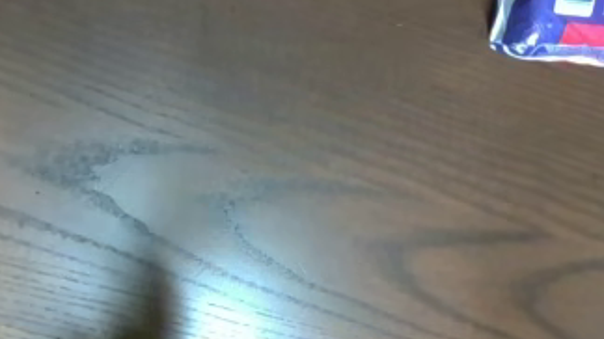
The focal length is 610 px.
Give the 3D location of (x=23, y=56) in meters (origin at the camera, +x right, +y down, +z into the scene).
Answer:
(-0.157, -0.063, 0.333)

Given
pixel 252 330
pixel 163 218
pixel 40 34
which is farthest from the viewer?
pixel 252 330

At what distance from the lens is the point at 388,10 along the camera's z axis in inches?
13.91

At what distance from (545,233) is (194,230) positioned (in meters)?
0.225

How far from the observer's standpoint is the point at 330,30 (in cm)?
35.2

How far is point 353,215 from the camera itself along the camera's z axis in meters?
0.379

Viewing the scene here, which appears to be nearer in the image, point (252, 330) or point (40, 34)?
point (40, 34)

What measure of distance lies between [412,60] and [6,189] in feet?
0.826

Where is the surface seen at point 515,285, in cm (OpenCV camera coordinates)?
(14.0, 7.7, 40.5)

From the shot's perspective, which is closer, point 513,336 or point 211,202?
point 211,202

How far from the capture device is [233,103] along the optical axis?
35.4 centimetres

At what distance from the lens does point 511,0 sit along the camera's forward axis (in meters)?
0.330

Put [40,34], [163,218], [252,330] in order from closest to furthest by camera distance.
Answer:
1. [40,34]
2. [163,218]
3. [252,330]

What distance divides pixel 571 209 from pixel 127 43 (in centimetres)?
29.4

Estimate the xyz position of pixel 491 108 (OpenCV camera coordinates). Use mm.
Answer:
(114, -37, 374)

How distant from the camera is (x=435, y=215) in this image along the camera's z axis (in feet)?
1.267

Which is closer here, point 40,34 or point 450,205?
point 40,34

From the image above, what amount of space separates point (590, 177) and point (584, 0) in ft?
0.433

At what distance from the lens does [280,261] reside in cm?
38.0

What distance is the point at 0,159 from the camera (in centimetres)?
34.4

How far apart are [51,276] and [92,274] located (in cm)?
2.5

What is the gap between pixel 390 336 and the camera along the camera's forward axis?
0.402m

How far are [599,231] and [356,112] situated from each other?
0.182 meters
